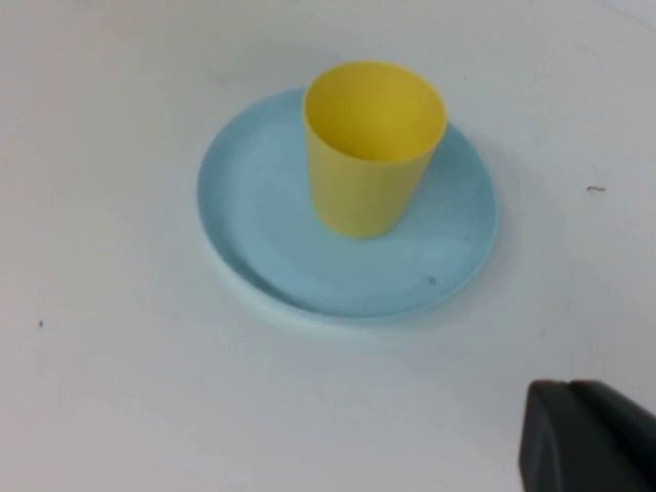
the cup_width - 6.2 cm
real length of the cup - 9.6 cm
